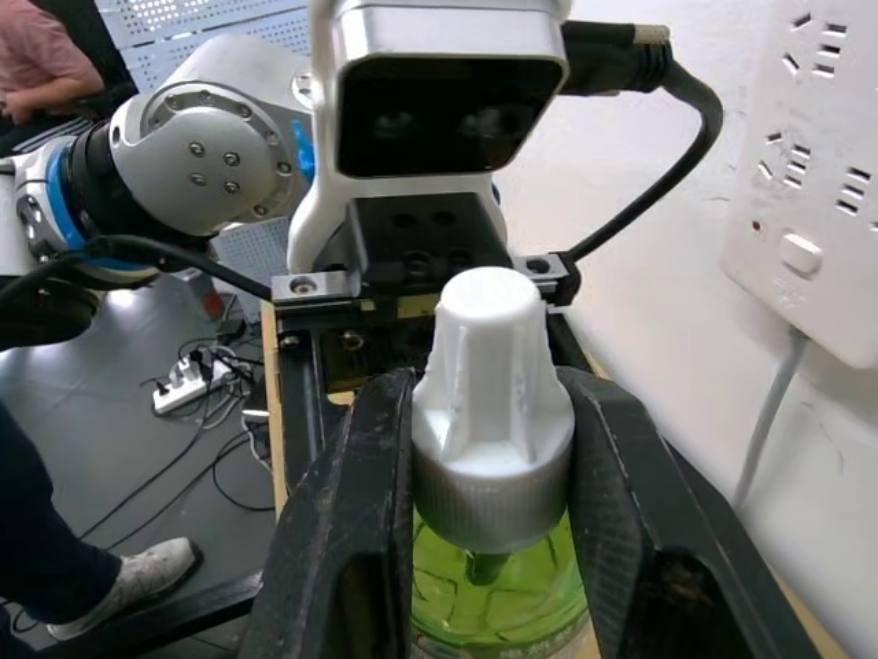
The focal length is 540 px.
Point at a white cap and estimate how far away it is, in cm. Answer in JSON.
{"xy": [490, 371], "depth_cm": 7.5}
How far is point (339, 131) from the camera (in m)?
0.115
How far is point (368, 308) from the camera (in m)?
0.136
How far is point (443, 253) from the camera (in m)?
0.137
